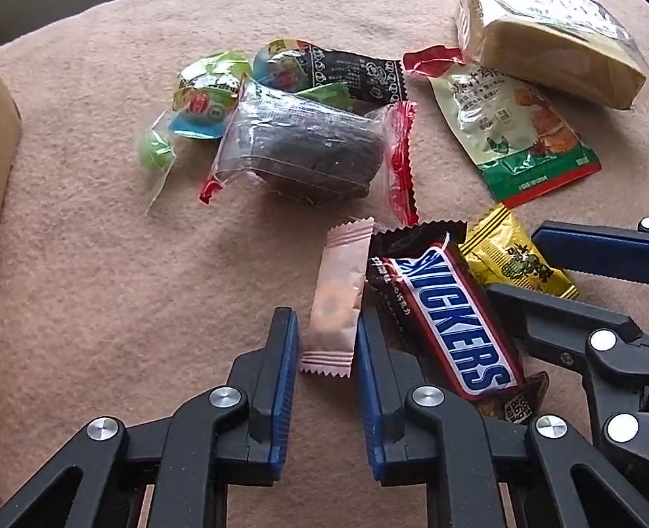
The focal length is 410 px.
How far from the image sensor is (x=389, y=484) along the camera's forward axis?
0.073 meters

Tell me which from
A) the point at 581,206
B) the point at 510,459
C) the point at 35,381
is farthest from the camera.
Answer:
the point at 581,206

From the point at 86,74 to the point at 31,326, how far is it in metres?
0.146

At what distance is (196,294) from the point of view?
5.21 inches

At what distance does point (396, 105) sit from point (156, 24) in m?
0.166

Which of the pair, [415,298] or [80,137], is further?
[80,137]

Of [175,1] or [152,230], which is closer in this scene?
[152,230]

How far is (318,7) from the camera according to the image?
8.39 inches

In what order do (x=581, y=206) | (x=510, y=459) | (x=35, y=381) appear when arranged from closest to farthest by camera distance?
(x=510, y=459) < (x=35, y=381) < (x=581, y=206)

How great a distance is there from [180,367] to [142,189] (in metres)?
0.076

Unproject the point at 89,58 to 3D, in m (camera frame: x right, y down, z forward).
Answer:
(-0.142, -0.117, 0.188)

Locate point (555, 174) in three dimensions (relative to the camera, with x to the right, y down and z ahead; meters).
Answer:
(0.104, -0.038, 0.157)

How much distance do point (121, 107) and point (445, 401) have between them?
18.8cm

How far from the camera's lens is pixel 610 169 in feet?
0.540

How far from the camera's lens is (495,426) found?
0.074 metres

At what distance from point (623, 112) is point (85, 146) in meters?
0.303

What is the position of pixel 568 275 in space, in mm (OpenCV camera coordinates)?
(96, 7, 140)

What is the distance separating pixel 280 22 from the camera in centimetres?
20.4

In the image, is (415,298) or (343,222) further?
(343,222)

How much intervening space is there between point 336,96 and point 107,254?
11.4 cm

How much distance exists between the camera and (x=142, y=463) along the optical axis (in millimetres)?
67

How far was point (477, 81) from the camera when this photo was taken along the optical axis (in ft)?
0.561

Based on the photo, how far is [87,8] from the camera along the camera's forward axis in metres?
0.512
